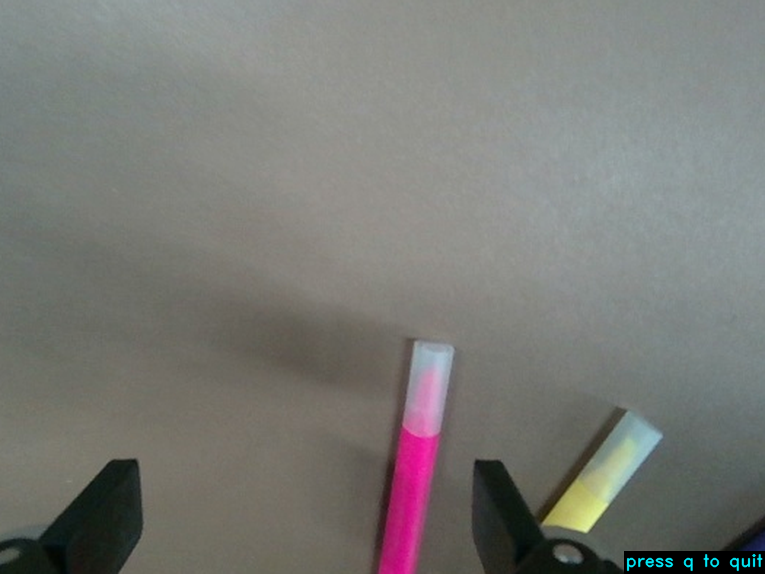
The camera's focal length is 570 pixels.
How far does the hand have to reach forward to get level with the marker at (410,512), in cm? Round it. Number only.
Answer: 7
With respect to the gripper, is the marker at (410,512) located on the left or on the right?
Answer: right
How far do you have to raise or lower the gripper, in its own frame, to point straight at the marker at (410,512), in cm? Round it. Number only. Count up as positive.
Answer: -4
